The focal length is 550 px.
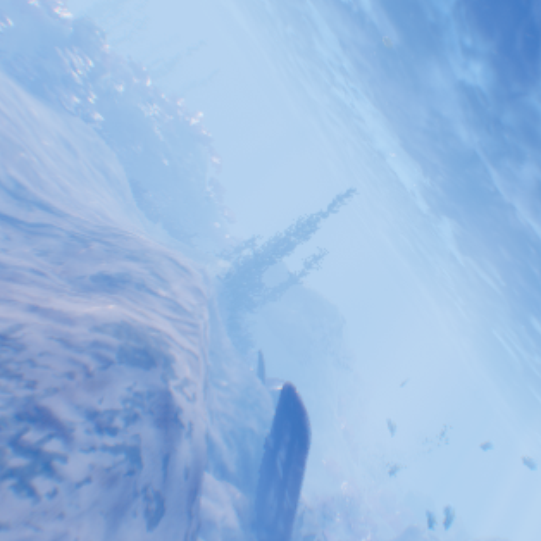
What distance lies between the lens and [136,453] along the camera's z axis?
24.2ft

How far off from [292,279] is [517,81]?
1606cm

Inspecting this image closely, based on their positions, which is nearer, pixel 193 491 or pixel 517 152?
pixel 193 491

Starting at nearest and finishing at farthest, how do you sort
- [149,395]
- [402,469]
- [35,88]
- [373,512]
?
1. [149,395]
2. [35,88]
3. [373,512]
4. [402,469]

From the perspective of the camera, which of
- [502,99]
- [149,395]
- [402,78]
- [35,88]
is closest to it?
[149,395]

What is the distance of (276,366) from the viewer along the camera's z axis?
3184 cm

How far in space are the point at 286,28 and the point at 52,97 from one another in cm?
1874

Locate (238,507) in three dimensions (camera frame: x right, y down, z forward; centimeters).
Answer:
(-62, 551, 1378)

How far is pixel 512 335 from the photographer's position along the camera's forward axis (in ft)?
108

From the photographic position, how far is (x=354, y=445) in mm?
35406

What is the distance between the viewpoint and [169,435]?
7.88 metres

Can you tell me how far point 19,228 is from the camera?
12.6m

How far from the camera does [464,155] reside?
66.4ft

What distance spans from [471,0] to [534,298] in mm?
15396

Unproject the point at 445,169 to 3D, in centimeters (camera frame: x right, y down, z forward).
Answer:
(793, -457, 2363)

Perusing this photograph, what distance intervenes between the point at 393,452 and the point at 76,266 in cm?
5350

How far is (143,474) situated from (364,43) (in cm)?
2040

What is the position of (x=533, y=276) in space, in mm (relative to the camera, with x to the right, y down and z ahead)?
(11107, 238, 21927)

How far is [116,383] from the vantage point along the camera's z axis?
7.71 meters

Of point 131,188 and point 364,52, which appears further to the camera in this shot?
point 131,188

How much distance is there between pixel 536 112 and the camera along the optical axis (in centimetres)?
1318

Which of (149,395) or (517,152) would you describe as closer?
(149,395)

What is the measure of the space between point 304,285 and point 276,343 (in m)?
4.81
